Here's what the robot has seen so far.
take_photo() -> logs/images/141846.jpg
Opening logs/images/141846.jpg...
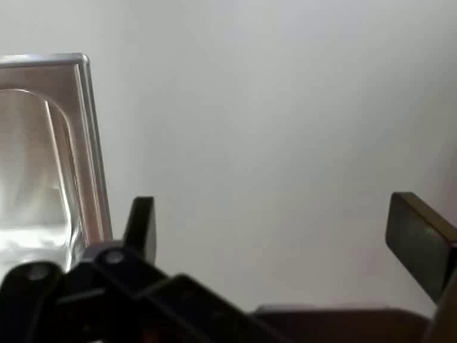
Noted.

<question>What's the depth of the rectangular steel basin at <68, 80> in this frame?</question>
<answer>421 millimeters.</answer>
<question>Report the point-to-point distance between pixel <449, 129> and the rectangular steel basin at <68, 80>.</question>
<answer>446 millimeters.</answer>
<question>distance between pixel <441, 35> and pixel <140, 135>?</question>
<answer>338 millimeters.</answer>
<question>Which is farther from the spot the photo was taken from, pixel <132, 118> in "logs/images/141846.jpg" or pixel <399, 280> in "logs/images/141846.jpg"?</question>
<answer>Pixel <399, 280> in "logs/images/141846.jpg".</answer>
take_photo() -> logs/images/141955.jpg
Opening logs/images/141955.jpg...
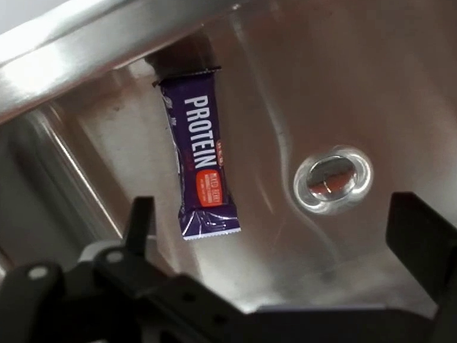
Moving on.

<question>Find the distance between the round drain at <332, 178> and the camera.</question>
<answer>380 millimeters.</answer>
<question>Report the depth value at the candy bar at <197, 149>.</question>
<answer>329 millimeters.</answer>
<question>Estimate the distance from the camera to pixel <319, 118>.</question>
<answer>353 millimeters.</answer>
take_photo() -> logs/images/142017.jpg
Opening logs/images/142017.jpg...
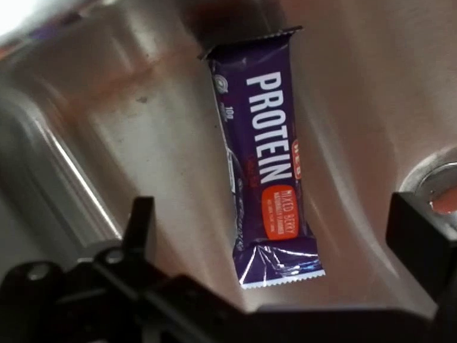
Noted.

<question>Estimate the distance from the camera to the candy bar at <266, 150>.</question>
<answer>224 millimeters.</answer>
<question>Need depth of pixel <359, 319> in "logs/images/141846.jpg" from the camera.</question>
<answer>94 millimeters.</answer>
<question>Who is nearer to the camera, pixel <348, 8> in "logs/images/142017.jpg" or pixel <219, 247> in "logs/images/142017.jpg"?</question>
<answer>Pixel <348, 8> in "logs/images/142017.jpg".</answer>
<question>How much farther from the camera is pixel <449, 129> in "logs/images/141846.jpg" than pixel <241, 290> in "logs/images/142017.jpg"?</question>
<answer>266 millimeters.</answer>
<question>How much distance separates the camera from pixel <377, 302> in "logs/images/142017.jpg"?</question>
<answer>298 millimeters.</answer>
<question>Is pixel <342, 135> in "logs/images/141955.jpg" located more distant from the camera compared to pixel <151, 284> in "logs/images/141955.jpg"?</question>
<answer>Yes.</answer>
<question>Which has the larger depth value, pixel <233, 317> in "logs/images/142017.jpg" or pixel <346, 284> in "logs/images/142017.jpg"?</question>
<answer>Pixel <346, 284> in "logs/images/142017.jpg".</answer>
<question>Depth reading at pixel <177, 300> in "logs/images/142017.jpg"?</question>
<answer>91 millimeters.</answer>
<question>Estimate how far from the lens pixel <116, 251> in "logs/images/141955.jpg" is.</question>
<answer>116 millimeters.</answer>
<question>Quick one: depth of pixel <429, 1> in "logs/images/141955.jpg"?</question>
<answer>319 millimeters.</answer>
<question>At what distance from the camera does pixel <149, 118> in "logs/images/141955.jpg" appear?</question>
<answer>334 millimeters.</answer>
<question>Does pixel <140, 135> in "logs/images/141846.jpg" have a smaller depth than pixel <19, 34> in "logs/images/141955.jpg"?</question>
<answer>No.</answer>
